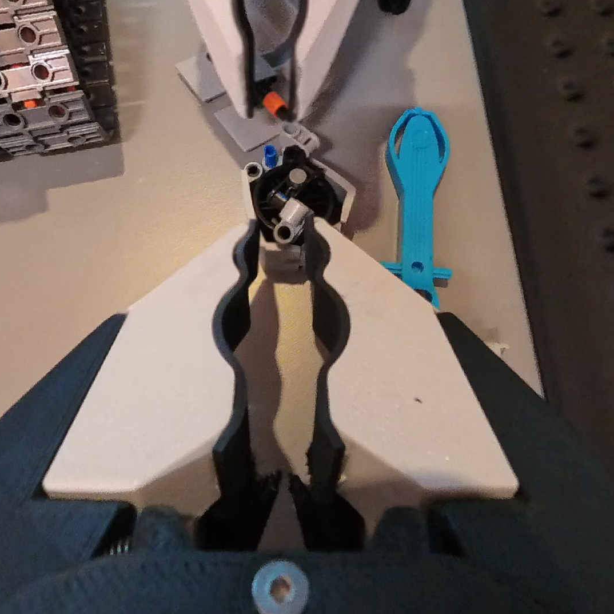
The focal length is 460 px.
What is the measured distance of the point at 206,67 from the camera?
0.656ft

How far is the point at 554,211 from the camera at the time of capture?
0.589 ft

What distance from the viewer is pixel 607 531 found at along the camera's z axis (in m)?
0.06

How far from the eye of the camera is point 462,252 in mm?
192

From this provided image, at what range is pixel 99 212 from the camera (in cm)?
18.6

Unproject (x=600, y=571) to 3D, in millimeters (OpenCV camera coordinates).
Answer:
(34, 30, 59)

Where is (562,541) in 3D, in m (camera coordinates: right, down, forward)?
(0.031, 0.028, 0.062)

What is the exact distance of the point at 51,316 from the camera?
176 millimetres

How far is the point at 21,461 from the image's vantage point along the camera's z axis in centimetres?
6.7

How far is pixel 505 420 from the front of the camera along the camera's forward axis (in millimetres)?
76

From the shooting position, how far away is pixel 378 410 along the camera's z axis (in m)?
0.08
